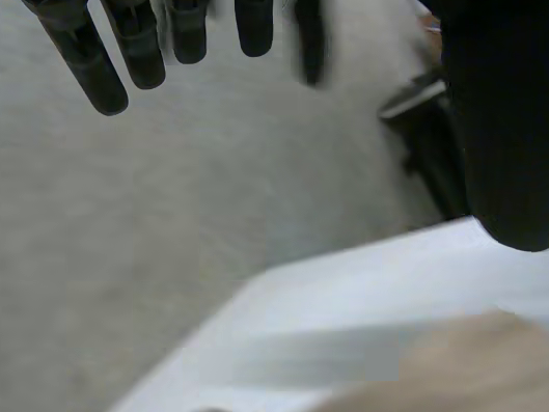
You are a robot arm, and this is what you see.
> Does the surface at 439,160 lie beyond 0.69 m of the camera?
yes
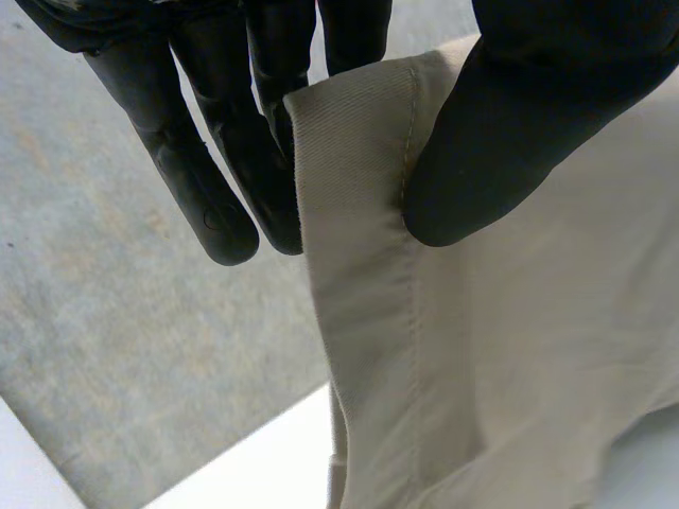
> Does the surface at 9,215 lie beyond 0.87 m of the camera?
no
